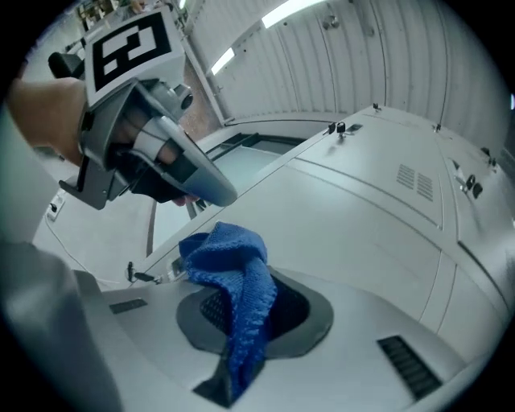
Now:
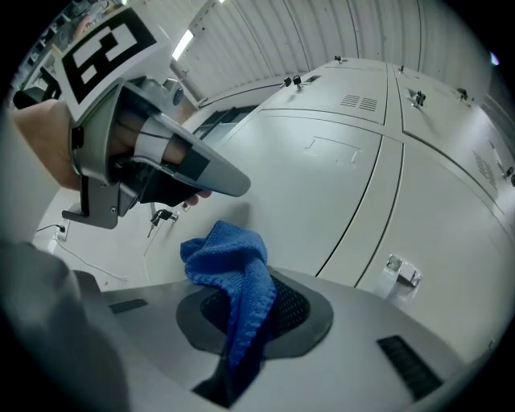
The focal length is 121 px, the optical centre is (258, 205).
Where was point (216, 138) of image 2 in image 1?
[233, 159]
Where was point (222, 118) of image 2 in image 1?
[243, 141]
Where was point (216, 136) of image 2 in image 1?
[234, 157]
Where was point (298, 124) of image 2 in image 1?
[345, 203]
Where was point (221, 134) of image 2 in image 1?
[239, 157]
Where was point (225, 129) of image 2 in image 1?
[244, 153]
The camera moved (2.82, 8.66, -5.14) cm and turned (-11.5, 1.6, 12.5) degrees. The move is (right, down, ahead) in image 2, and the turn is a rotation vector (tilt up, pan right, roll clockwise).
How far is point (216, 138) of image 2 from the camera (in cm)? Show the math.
In image 1: (233, 159)
Lens distortion: too large to triangulate
Depth by eye ≈ 221.7 cm
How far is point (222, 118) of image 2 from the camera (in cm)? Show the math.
In image 1: (243, 141)
Lens distortion: too large to triangulate
Depth by eye ≈ 248.9 cm
